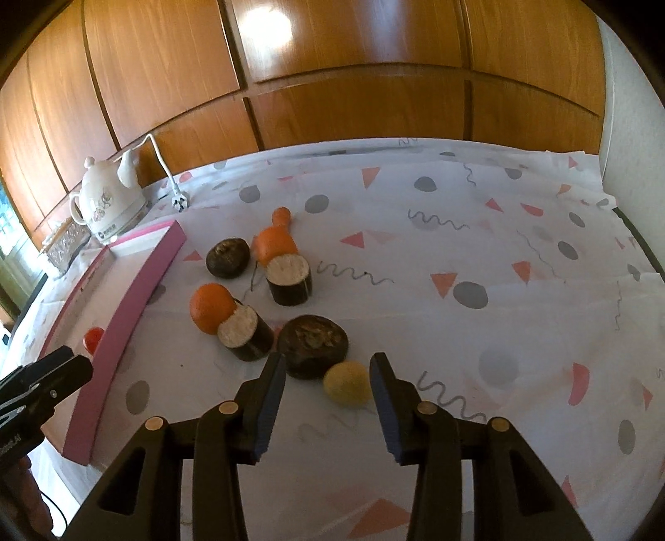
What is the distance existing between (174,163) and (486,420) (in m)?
0.66

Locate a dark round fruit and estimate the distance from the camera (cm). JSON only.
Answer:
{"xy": [313, 346], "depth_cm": 14.8}

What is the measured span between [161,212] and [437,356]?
1.636 ft

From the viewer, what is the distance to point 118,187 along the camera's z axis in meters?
0.35

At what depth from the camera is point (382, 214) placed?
0.868ft

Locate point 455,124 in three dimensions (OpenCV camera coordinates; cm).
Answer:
(23.0, -29.5, 34.2)

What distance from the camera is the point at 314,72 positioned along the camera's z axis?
1.029 feet

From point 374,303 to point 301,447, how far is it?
4.45 inches

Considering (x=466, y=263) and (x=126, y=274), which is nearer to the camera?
(x=466, y=263)

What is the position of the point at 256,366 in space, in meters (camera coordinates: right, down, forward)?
(-0.048, 0.052, 0.166)

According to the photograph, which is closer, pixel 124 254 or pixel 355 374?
pixel 355 374

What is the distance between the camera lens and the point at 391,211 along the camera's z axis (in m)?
0.27

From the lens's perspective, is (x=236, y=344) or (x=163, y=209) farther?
(x=163, y=209)

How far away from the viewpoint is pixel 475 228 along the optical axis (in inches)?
8.98

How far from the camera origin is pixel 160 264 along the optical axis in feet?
0.81

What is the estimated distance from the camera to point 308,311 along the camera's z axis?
194 mm

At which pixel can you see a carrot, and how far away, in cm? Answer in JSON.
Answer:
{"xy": [281, 217], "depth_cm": 26.9}

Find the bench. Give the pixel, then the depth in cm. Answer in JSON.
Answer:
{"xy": [478, 233], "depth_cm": 22.3}

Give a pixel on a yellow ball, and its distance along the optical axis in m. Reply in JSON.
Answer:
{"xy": [347, 383], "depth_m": 0.129}

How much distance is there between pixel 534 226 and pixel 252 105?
0.48 metres

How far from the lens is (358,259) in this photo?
0.736ft
